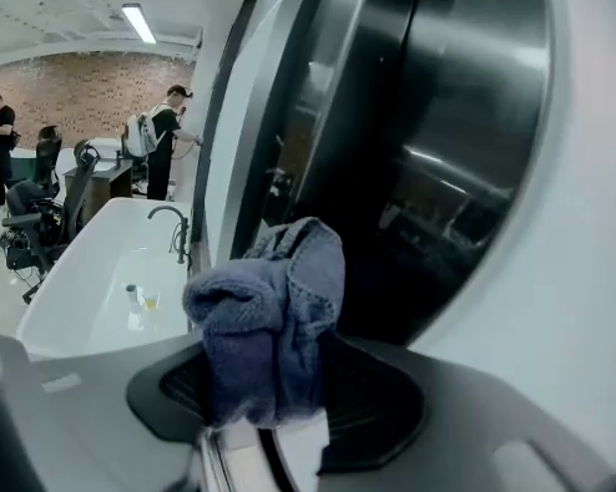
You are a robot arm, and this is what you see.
Kindly provide the distance between the point at (307, 299) and the point at (197, 239). Measure in inches. Roughly is fine. Return JSON. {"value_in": 70}
Tell me how far into the scene the point at (440, 278) sits, measured from the camera. Measure in inches. Roughly is fine. Return JSON. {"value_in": 3}
Which is the more distant of the point at (258, 173) and the point at (307, 299)? Return JSON. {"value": "point at (258, 173)"}
Estimate the true distance between the point at (124, 249) and the point at (226, 274). Measure in inches. Roughly is fine. Return JSON. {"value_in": 69}
Give me the range from the camera to the point at (124, 249). Measure in inches. Roughly is fine. Return JSON. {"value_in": 43}
